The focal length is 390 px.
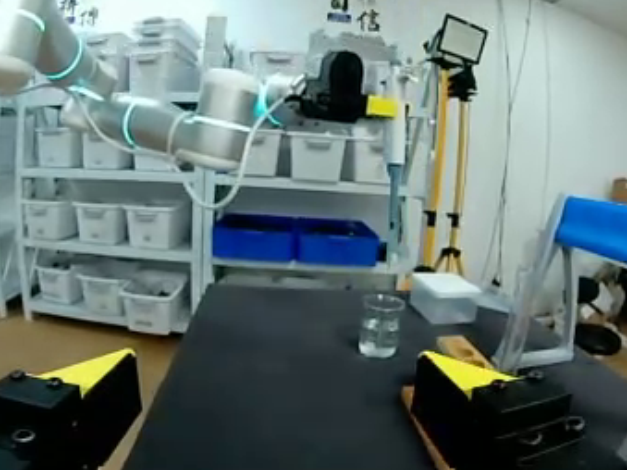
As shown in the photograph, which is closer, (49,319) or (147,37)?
(147,37)

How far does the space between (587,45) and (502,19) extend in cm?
99.1

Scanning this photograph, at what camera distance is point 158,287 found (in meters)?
2.11

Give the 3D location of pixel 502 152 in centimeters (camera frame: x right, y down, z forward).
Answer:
(137.9, -57.9, 255.9)

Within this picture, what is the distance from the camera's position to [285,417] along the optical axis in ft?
1.34

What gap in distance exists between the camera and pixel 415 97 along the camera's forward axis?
6.439ft

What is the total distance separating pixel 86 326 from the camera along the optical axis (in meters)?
2.05

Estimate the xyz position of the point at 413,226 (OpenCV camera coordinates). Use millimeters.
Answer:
(656, -52, 2508)

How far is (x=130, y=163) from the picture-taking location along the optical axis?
1989 millimetres

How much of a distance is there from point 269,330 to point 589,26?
12.381 ft

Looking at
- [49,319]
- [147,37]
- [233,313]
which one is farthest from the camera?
[49,319]

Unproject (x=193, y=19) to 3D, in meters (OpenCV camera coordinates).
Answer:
(-0.783, -1.443, 2.239)

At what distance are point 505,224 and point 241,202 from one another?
6.268 feet

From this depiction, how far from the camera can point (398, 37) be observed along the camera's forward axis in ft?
7.81

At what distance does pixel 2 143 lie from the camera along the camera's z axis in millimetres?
1906

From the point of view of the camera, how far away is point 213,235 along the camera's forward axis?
75.84 inches

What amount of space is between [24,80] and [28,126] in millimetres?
2316

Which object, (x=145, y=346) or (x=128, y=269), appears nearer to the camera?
(x=145, y=346)

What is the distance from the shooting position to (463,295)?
0.70 meters

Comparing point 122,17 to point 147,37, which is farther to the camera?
point 122,17

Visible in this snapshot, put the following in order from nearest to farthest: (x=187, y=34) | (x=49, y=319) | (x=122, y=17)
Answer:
(x=187, y=34)
(x=49, y=319)
(x=122, y=17)

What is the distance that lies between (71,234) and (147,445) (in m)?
2.13

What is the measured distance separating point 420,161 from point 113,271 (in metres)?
2.04
